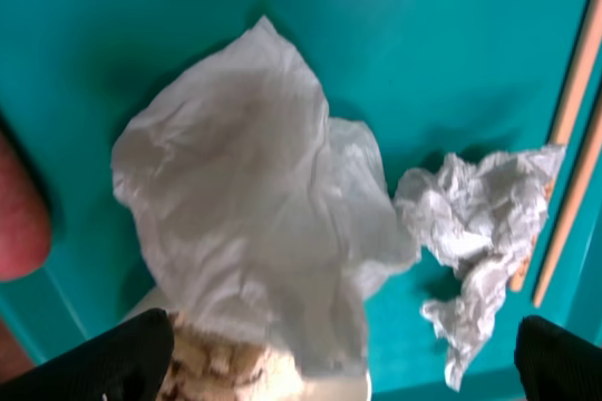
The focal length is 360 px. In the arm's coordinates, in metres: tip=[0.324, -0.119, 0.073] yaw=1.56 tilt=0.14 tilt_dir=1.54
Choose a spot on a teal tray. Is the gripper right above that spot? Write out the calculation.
Teal tray: pixel (442, 70)
Spot straight below the gripper: (321, 201)
Offset right in the image ≈ 0.049 m
Offset up in the image ≈ 0.056 m
Image right, in the arm's axes = (cos(yaw), sin(yaw)) = (cos(1.56), sin(1.56)) = (0.011, 1.000)
Image up, in the arm's axes = (-sin(yaw), cos(yaw)) = (-1.000, 0.011)
Move = offset right × image right + offset up × image up = 0.049 × (0.011, 1.000) + 0.056 × (-1.000, 0.011) = (-0.055, 0.050) m
Target = tip + move = (0.324, -0.119) + (-0.055, 0.050) = (0.269, -0.069) m
Distance to move = √((-0.055)² + 0.050²) = 0.074 m
Lined up (within 0.02 m)? 0.074 ≥ 0.02, so no
